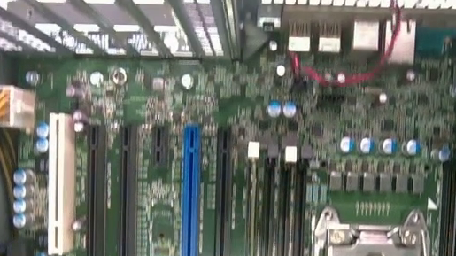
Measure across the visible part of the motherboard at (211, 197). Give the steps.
Actual size ≈ 27.2 cm
Endpoints: (18, 211), (442, 182)
Apparent size = √((442 - 18)² + (211 - 182)²) = 425 px
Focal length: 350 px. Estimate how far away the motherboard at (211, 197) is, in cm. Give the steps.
Distance = focal length × actual size / apparent size = 350 × 27.2 / 425 = 22.4 cm
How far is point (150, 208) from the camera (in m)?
0.227
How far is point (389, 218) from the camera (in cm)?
22.5
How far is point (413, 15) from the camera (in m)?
0.188
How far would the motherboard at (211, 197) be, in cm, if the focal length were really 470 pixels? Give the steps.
Distance = focal length × actual size / apparent size = 470 × 27.2 / 425 = 30.1 cm
